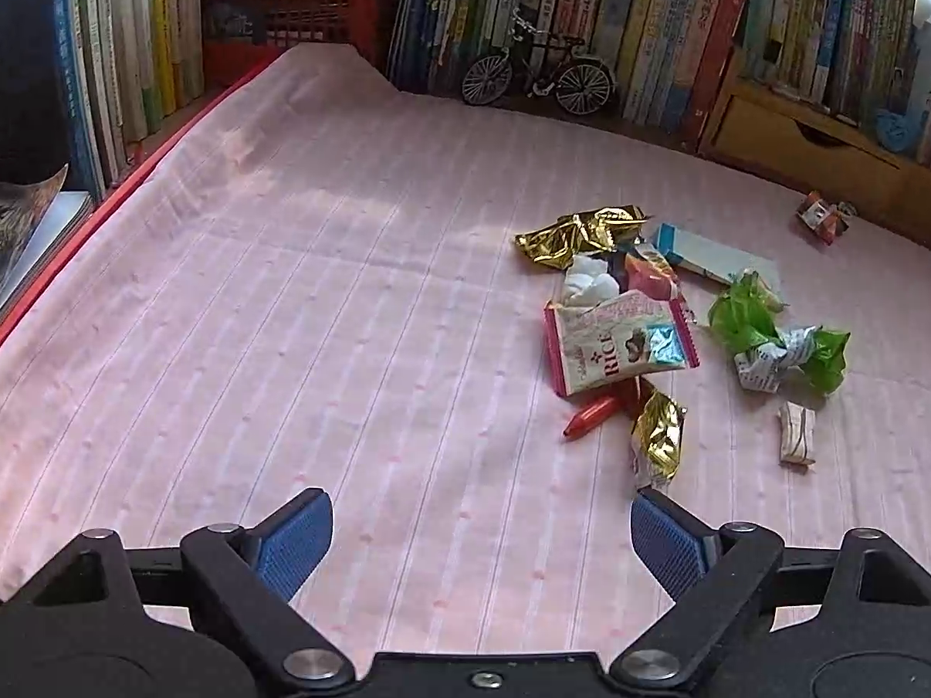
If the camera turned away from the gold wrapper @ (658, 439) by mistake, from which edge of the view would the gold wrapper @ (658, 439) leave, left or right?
right
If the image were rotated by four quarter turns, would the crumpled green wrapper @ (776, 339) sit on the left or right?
right
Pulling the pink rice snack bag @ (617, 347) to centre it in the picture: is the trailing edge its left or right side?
right
